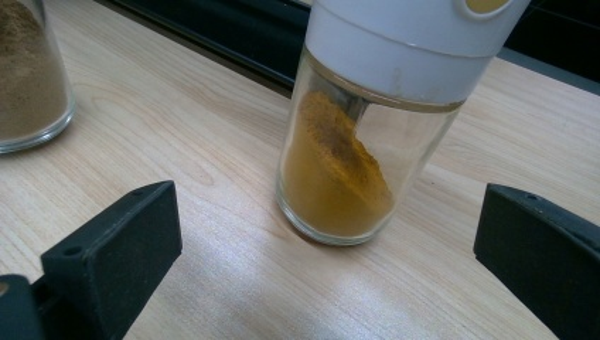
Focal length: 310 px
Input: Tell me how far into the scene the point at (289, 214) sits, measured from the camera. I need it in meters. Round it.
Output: roughly 0.10 m
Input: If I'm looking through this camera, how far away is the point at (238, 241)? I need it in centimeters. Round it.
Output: roughly 10 cm
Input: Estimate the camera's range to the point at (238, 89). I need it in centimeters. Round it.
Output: roughly 17 cm
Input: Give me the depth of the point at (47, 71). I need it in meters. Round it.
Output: roughly 0.10 m
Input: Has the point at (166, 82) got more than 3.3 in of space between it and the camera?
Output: yes
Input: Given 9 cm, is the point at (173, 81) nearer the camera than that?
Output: no
